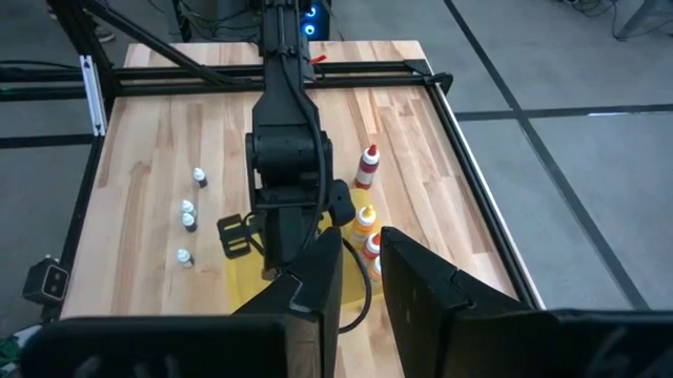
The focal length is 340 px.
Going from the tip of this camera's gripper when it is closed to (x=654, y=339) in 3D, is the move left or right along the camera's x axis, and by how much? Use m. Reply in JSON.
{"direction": "right", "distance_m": 0.023}

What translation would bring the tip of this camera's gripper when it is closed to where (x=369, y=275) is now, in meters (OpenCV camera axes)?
(0.044, 0.118, 0.414)

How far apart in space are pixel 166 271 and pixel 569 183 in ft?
6.757

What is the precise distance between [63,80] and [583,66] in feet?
10.117

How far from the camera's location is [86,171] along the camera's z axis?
2.093 feet

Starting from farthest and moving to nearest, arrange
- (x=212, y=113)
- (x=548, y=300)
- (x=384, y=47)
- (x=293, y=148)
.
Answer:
(x=548, y=300), (x=384, y=47), (x=212, y=113), (x=293, y=148)

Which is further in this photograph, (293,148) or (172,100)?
(172,100)

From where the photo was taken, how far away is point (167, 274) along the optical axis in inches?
21.58

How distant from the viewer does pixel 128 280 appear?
1.760 feet

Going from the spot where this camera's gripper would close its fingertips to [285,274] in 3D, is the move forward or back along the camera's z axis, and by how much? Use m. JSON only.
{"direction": "back", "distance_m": 0.036}

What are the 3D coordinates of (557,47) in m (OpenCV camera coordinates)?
(1.732, -1.073, 2.620)

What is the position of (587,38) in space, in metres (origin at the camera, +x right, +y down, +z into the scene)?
(2.049, -1.198, 2.737)

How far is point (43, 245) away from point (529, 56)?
3.108m

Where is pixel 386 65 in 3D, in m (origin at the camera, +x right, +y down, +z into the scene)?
(0.133, -0.307, 0.869)

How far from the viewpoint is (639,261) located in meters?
1.641

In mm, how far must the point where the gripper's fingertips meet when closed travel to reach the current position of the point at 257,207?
244

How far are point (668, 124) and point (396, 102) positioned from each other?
2496mm

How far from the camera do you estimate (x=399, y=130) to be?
0.776 m

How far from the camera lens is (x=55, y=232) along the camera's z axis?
141.8 centimetres

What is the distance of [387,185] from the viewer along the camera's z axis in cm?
68.9

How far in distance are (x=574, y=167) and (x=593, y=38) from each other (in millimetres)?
1528

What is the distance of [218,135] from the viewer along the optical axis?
715 millimetres

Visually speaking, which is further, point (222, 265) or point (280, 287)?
point (222, 265)

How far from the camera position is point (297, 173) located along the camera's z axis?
328 mm

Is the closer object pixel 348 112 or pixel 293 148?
pixel 293 148

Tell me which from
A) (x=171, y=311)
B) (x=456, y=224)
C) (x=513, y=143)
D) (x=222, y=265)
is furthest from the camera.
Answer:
(x=513, y=143)

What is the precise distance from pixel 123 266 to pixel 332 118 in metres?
0.496
